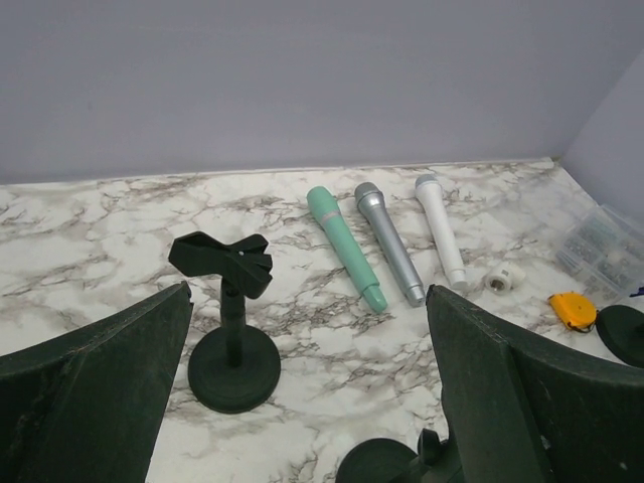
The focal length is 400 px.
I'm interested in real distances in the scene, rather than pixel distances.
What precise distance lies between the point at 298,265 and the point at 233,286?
263mm

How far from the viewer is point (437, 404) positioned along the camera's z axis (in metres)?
0.492

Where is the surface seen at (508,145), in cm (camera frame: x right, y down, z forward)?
(40.5, -22.2, 86.1)

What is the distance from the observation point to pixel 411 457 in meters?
0.435

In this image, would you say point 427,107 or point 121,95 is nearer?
point 121,95

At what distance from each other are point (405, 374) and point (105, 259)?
1.444 ft

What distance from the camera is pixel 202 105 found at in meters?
0.610

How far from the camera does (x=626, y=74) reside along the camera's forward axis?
785 mm

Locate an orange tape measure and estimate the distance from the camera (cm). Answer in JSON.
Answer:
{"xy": [574, 311], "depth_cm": 60.1}

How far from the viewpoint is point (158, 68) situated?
1.808 feet

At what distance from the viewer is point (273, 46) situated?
0.569m

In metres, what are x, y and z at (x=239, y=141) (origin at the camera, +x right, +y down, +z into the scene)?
(-0.145, -0.180, 0.676)

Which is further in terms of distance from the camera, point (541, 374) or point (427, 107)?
point (427, 107)

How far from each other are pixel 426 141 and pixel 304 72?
29.9 cm

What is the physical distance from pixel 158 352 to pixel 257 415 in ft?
1.200

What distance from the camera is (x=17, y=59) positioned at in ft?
1.634

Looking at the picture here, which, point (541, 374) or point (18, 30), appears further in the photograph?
point (18, 30)

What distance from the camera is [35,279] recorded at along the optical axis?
513mm
